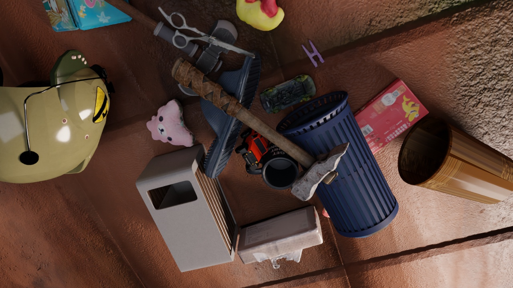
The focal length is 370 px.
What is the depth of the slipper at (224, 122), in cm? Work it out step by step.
Opposite edges: (256, 53), (206, 175)
Physical size across the view: about 24.9 cm
Size in pixels = sqrt((256 - 206)^2 + (175 - 53)^2) = 132 px
Distance = focal length * physical size / size in pixels = 370 * 24.9 / 132 = 69.8 cm
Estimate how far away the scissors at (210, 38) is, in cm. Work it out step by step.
Opposite edges: (159, 6), (253, 57)
Physical size across the view: about 17.4 cm
Size in pixels = sqrt((253 - 159)^2 + (57 - 6)^2) = 107 px
Distance = focal length * physical size / size in pixels = 370 * 17.4 / 107 = 60.2 cm
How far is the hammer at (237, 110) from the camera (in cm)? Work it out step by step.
Opposite edges: (171, 70), (341, 158)
Physical size across the view: about 31.0 cm
Size in pixels = sqrt((341 - 171)^2 + (158 - 70)^2) = 191 px
Distance = focal length * physical size / size in pixels = 370 * 31.0 / 191 = 60.1 cm
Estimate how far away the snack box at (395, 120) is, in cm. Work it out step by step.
Opposite edges: (363, 134), (414, 95)
Physical size across the view: about 12.6 cm
Size in pixels = sqrt((414 - 363)^2 + (134 - 95)^2) = 64 px
Distance = focal length * physical size / size in pixels = 370 * 12.6 / 64 = 72.8 cm
